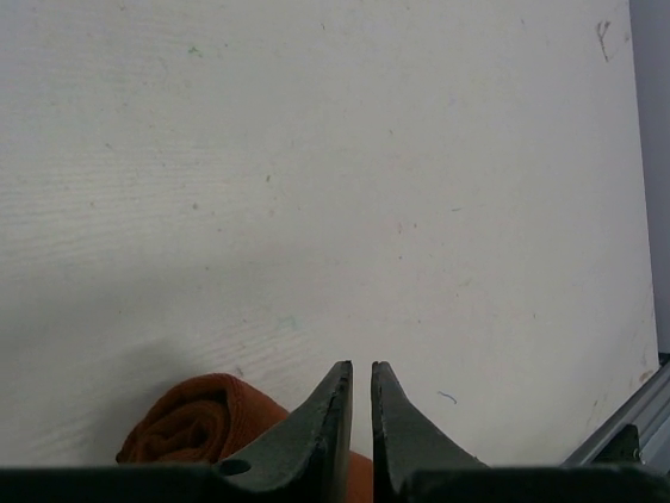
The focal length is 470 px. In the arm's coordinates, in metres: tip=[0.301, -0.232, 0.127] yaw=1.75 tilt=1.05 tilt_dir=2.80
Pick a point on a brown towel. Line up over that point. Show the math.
Brown towel: pixel (212, 414)
Going straight down, the gripper lands at: (220, 339)
Gap right in the image ≈ -0.020 m
Gap up in the image ≈ -0.027 m
Image right, in the arm's axes = (cos(yaw), sin(yaw)) = (cos(1.75), sin(1.75)) = (-0.178, 0.984)
Image up, in the arm's axes = (-sin(yaw), cos(yaw)) = (-0.984, -0.178)
Move = gap right · image right + gap up · image up = -0.020 · (-0.178, 0.984) + (-0.027) · (-0.984, -0.178) = (0.030, -0.015) m
Target = tip + move = (0.301, -0.232) + (0.030, -0.015) = (0.331, -0.247) m
Length of the move = √(0.030² + (-0.015)²) = 0.034 m
Already lined up (within 0.02 m)? 0.034 ≥ 0.02, so no
